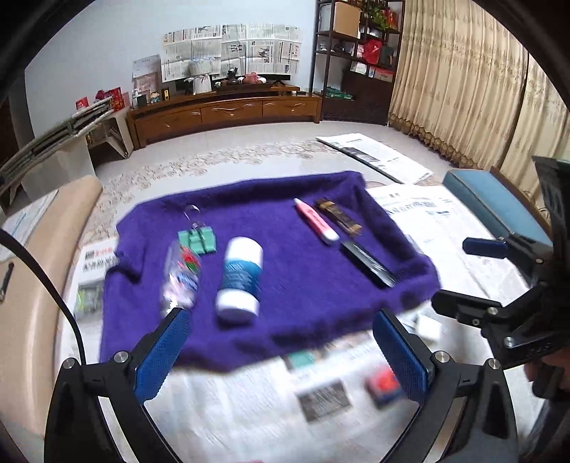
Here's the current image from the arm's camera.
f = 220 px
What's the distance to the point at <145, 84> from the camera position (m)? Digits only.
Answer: 1.35
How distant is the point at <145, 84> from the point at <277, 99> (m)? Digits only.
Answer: 1.32
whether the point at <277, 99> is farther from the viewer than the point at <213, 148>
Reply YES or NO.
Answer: YES
